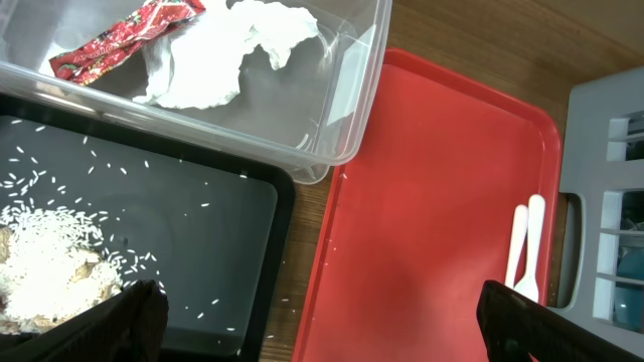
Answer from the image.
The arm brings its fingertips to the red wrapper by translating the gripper 19.9 centimeters left, 4.1 centimeters up and 20.8 centimeters forward.
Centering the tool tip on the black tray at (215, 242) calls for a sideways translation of 9.9 centimeters left.
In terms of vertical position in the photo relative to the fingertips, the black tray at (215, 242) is further up.
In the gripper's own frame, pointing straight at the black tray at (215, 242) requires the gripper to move down.
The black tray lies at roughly 30.3 centimeters from the camera.
